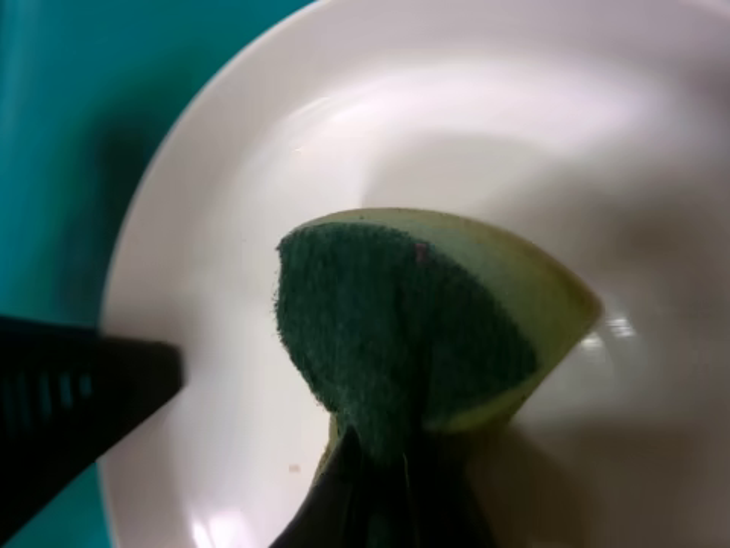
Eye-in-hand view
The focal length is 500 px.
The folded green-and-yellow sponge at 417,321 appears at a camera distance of 0.095 m.
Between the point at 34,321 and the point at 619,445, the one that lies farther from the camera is the point at 34,321.
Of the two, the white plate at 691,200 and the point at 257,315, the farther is the point at 257,315.
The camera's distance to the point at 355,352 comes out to 0.097 m.
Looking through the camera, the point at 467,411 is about 0.090 m away.
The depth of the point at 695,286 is 0.084 m.
